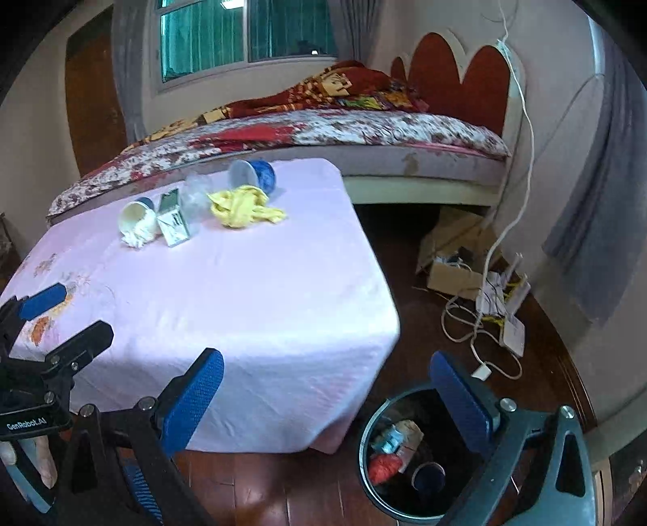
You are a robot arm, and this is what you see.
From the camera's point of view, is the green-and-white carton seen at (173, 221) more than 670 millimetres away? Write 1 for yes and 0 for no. 0
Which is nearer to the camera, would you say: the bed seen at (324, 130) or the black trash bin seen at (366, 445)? the black trash bin
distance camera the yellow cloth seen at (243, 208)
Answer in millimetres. 330 millimetres
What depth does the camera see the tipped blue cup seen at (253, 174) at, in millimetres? 363 millimetres
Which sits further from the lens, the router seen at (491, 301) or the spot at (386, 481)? the router seen at (491, 301)
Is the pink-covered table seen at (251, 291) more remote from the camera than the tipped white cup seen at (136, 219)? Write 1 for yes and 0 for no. 0
